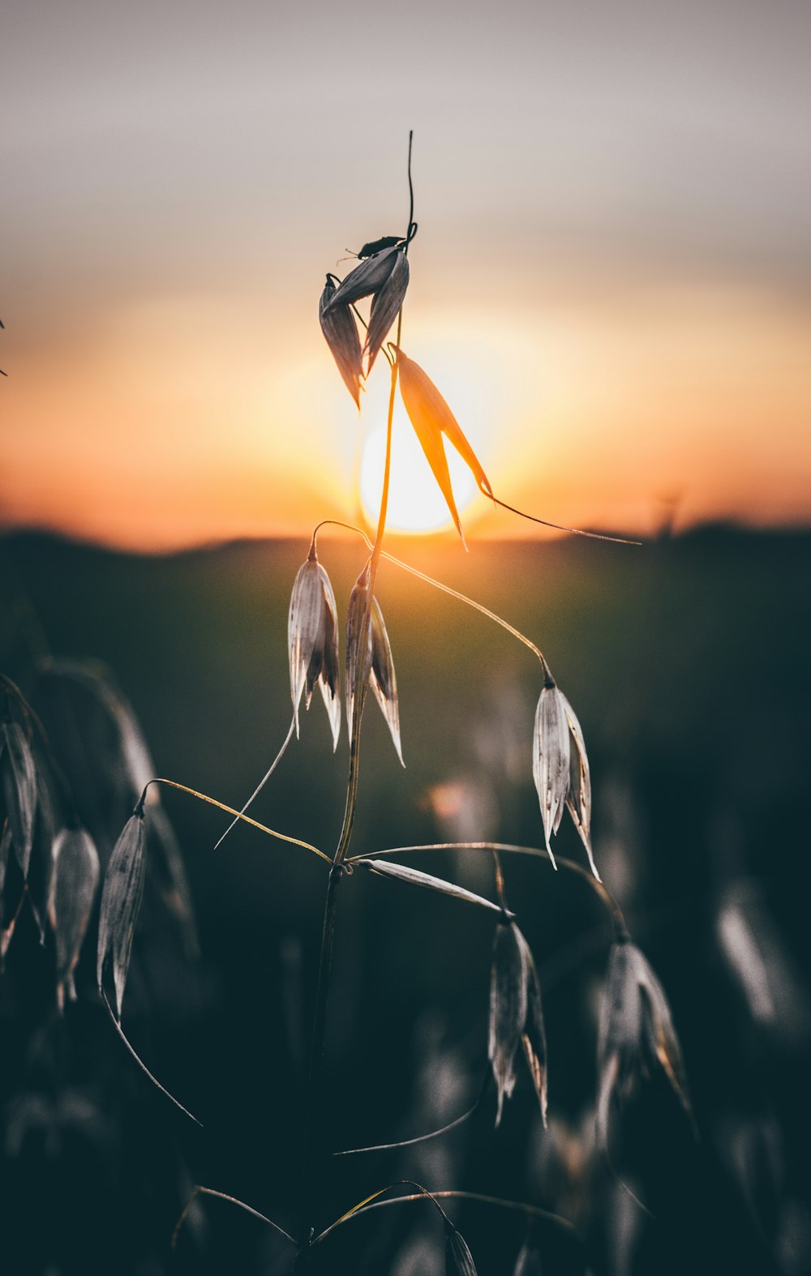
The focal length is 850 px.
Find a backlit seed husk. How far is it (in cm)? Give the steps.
Pixel: (632, 1034)
Opposite edges: (604, 1149), (635, 944)
Size in the image = √((635 - 604)² + (1149 - 944)²) = 207 px
Physical size ≈ 2.5 cm
Distance from the camera = focal length · physical size / size in the image = 850 · 2.5 / 207 = 10.3 cm
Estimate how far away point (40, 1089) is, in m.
0.144
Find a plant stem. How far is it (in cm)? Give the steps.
Pixel: (337, 862)
Opposite edges: (299, 1252), (406, 249)
Size in the image = √((406 - 299)² + (1252 - 249)²) = 1009 px
Physical size ≈ 10.0 cm
Distance from the camera = focal length · physical size / size in the image = 850 · 10.0 / 1009 = 8.4 cm
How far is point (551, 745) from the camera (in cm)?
9.0
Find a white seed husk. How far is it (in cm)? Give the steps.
Pixel: (122, 904)
Opposite edges: (119, 1016), (137, 814)
Size in the image = √((137 - 119)² + (1016 - 814)²) = 203 px
Physical size ≈ 2.1 cm
Distance from the camera = focal length · physical size / size in the image = 850 · 2.1 / 203 = 8.8 cm
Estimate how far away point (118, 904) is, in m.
0.090
